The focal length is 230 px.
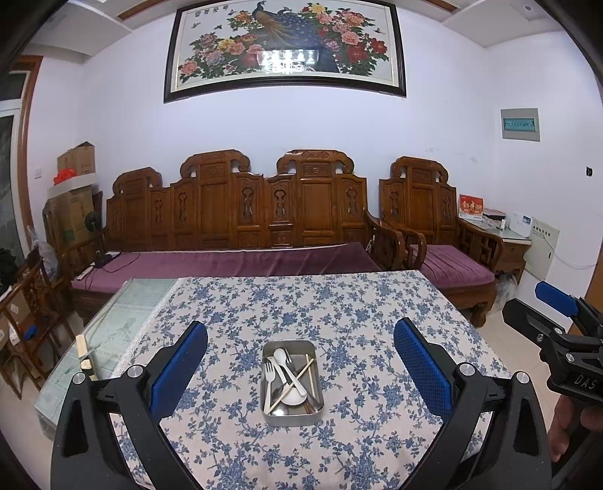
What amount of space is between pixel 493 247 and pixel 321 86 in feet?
5.238

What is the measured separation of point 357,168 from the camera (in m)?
1.513

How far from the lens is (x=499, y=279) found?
1.182 m

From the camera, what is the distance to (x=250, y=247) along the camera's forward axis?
5.049 feet

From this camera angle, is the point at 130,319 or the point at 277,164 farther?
the point at 277,164

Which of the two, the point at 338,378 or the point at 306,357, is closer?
the point at 338,378

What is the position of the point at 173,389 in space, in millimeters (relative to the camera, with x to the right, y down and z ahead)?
(-52, 54, 73)

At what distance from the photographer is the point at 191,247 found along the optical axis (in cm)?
152.1

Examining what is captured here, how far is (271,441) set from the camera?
33.4cm

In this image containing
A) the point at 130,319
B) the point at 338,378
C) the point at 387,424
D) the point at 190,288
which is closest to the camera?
the point at 387,424

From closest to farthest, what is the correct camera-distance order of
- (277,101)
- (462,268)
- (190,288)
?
1. (190,288)
2. (462,268)
3. (277,101)

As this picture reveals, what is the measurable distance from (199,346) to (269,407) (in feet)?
1.292

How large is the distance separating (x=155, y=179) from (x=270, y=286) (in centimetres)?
132.8

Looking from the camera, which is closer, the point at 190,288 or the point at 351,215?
the point at 190,288

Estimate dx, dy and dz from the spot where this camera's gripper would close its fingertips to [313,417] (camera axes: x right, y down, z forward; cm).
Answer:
(2.4, 26.6, 22.7)

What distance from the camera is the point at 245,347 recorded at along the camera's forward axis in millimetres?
578

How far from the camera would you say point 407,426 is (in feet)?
1.120

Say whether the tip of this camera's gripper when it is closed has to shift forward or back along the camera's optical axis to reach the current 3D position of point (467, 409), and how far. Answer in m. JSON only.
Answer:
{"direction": "back", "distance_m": 0.085}

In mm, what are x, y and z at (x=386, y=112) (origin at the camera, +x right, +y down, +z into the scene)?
(619, -1043, 1357)

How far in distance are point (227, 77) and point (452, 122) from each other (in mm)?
1765

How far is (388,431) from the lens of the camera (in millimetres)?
340

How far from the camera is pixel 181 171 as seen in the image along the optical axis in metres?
1.430

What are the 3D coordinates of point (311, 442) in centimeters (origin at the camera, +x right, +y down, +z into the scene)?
(1.9, 35.1, 33.4)

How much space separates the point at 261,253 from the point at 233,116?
98.0 centimetres

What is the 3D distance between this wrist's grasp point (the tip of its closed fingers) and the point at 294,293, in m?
0.707

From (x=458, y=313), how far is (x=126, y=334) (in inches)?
44.51

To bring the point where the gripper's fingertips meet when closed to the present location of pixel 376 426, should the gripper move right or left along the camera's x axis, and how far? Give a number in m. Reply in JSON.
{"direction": "right", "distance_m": 0.151}
